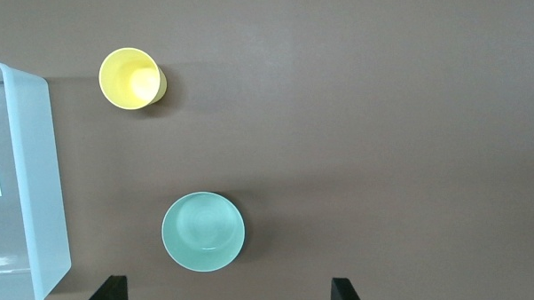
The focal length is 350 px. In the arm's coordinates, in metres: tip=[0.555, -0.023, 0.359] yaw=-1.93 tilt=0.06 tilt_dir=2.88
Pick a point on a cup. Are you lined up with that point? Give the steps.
Cup: at (132, 82)
Spot straight below the gripper: (245, 158)
Error right in the image: about -0.164 m
Error up in the image: about 0.119 m
Image right, in the arm's axes = (cos(yaw), sin(yaw)) = (cos(-1.93), sin(-1.93)) = (-0.352, -0.936)
Image up, in the arm's axes = (-sin(yaw), cos(yaw)) = (0.936, -0.352)
Move = error right * image right + error up * image up = -0.164 * (-0.352, -0.936) + 0.119 * (0.936, -0.352) = (0.169, 0.112) m
Target = tip + move = (0.555, -0.023) + (0.169, 0.112) = (0.724, 0.089) m
Length of the move = sqrt(0.169^2 + 0.112^2) = 0.203 m
Lined up (within 0.02 m)? 0.203 >= 0.02, so no
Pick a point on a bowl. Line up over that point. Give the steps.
Bowl: at (203, 225)
Spot straight below the gripper: (245, 158)
Error right in the image: about -0.069 m
Error up in the image: about -0.105 m
Image right, in the arm's axes = (cos(yaw), sin(yaw)) = (cos(-1.93), sin(-1.93)) = (-0.352, -0.936)
Image up, in the arm's axes = (-sin(yaw), cos(yaw)) = (0.936, -0.352)
Move = error right * image right + error up * image up = -0.069 * (-0.352, -0.936) + (-0.105) * (0.936, -0.352) = (-0.074, 0.102) m
Target = tip + move = (0.555, -0.023) + (-0.074, 0.102) = (0.481, 0.079) m
Length of the move = sqrt((-0.074)^2 + 0.102^2) = 0.126 m
Lined up to begin with (within 0.02 m)? 0.126 >= 0.02, so no
